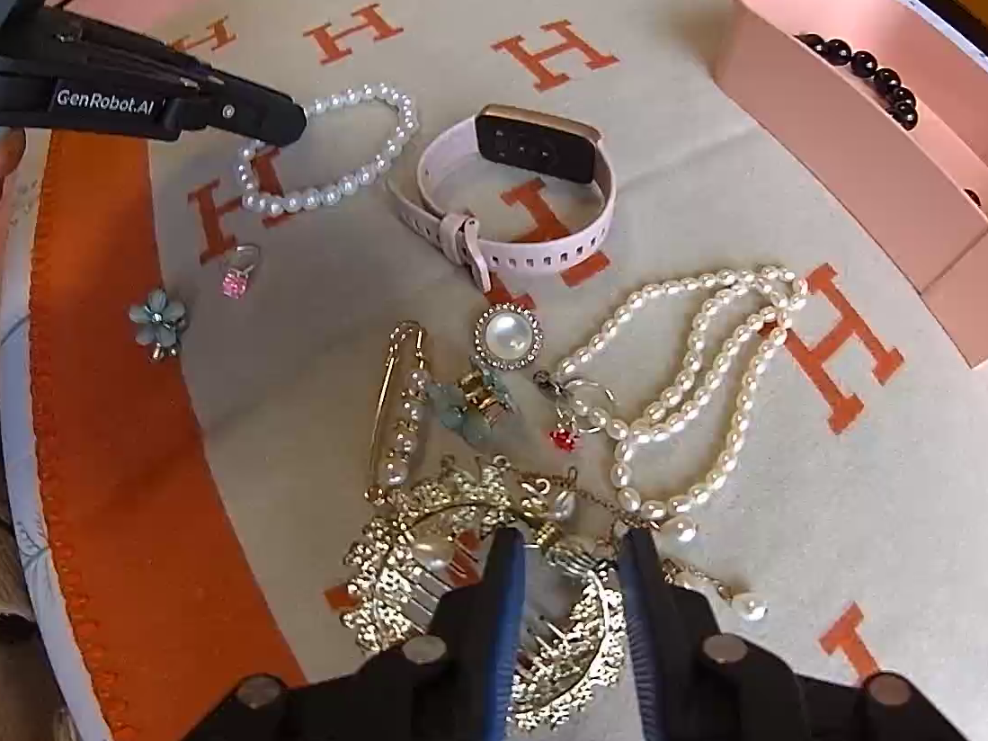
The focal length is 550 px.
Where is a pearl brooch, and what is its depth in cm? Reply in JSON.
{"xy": [511, 334], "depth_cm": 15.9}
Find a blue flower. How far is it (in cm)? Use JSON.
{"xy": [160, 315], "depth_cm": 14.5}
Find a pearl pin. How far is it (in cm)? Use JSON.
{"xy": [408, 400], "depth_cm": 15.1}
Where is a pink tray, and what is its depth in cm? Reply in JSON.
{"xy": [883, 159], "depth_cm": 16.1}
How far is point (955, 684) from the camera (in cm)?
12.9
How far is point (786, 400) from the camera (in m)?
0.160
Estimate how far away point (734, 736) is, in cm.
6.2
